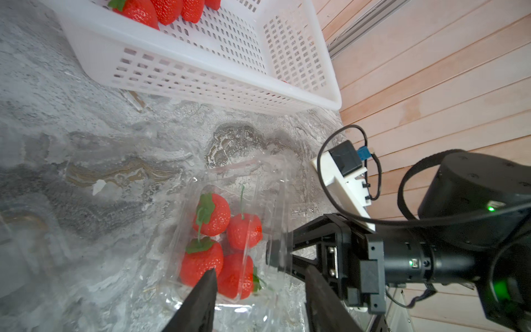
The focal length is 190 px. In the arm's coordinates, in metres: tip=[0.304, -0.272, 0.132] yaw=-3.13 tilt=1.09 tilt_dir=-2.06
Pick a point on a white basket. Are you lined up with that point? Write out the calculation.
White basket: pixel (227, 43)
Going straight down, the gripper lands at: (184, 268)
Error right in the image ≈ 0.019 m
Error up in the image ≈ 0.299 m
Image right, in the arm's axes = (cos(yaw), sin(yaw)) = (cos(-3.13), sin(-3.13)) = (-1.000, -0.012)
Image up, in the arm's axes = (-sin(yaw), cos(yaw)) = (0.012, -1.000)
Move = error right · image right + error up · image up = 0.019 · (-1.000, -0.012) + 0.299 · (0.012, -1.000) = (-0.015, -0.299) m
Goal = tip + move = (0.304, -0.272) + (-0.015, -0.299) = (0.289, -0.571) m
Length of the move = √((-0.015)² + (-0.299)²) = 0.299 m
Lined up (within 0.02 m)? 0.299 ≥ 0.02, so no
